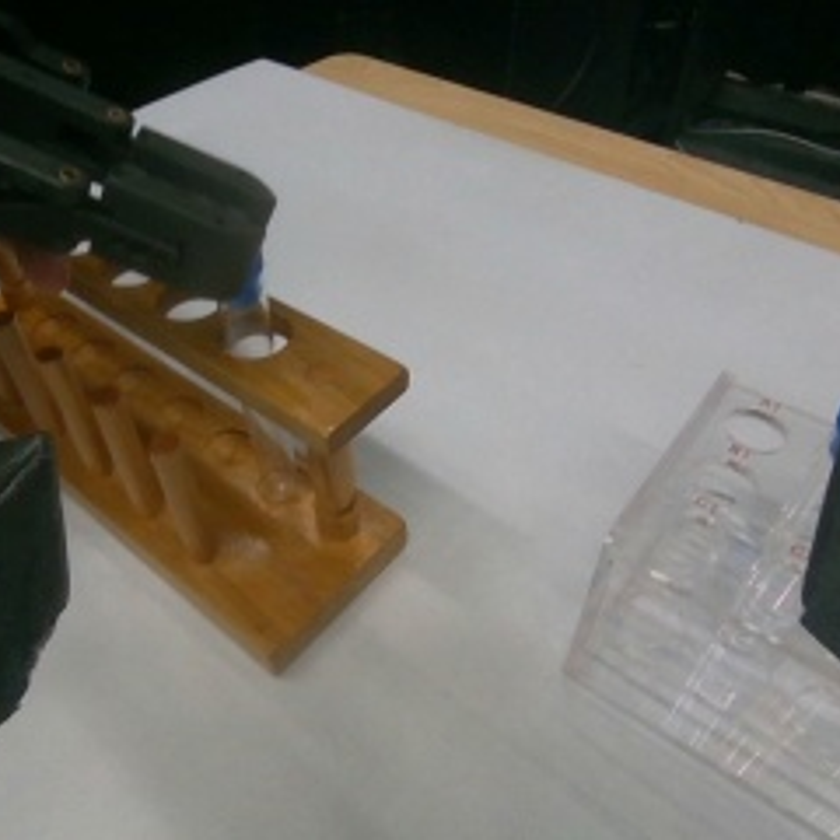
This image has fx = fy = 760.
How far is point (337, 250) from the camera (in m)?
0.418
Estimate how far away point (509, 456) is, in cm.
30.5
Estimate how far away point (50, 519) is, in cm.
8.1
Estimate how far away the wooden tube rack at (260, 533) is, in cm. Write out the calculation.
Real span ~ 14.3 cm
Opposite edges: (73, 287), (386, 562)
Span in the image = sqrt((386 - 73)**2 + (562 - 287)**2) = 417 px
Distance = focal length * real span / span in the image = 760 * 14.3 / 417 = 26.1 cm
